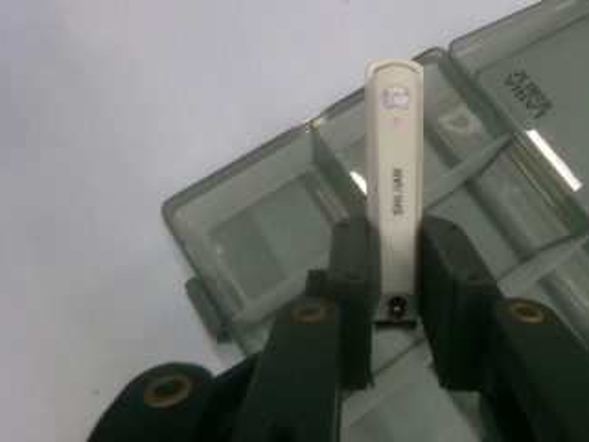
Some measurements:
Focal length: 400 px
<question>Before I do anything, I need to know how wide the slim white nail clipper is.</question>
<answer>About 11 mm across.</answer>
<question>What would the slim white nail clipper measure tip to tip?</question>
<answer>It's 59 mm long.</answer>
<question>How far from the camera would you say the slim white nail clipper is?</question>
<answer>Approximately 84 mm.</answer>
